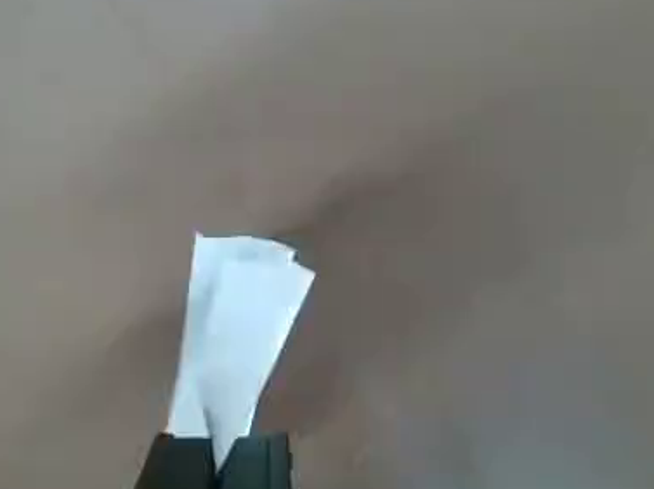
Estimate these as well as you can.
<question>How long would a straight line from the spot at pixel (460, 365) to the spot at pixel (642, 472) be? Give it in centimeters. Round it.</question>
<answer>11 cm</answer>
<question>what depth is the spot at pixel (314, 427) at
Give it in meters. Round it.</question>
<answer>0.31 m</answer>
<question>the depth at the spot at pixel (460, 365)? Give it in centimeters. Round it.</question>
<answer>31 cm</answer>
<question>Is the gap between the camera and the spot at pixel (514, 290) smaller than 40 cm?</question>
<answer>yes</answer>
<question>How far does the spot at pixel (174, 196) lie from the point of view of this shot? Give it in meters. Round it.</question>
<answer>0.27 m</answer>
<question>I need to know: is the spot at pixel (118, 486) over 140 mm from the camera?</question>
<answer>yes</answer>
